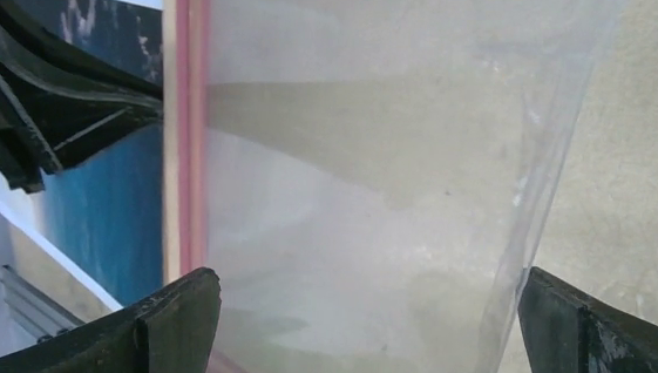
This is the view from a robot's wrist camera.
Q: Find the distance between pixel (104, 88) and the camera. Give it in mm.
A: 320
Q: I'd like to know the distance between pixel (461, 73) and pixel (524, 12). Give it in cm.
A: 3.5
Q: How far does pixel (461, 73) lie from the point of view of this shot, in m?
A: 0.217
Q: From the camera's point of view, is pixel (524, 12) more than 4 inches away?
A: Yes
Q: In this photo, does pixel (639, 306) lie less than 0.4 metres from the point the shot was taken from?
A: Yes
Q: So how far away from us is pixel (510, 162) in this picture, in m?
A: 0.208
